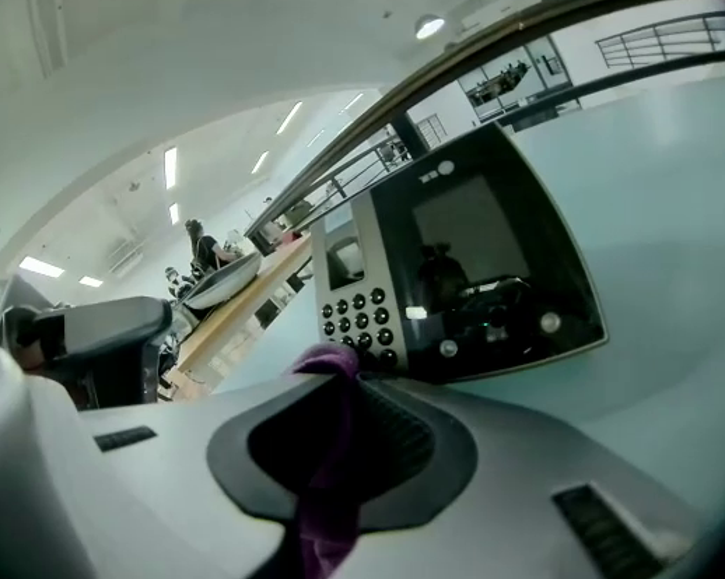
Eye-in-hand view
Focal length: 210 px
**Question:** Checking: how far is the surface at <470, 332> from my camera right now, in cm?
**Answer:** I'd say 10 cm.

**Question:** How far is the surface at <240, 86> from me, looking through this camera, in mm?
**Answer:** Close to 1362 mm.

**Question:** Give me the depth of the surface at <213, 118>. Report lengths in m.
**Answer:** Roughly 1.35 m.

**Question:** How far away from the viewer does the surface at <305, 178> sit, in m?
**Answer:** Around 0.90 m.

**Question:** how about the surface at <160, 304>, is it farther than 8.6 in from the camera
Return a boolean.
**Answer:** False

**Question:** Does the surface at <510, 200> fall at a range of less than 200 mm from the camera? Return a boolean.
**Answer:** True

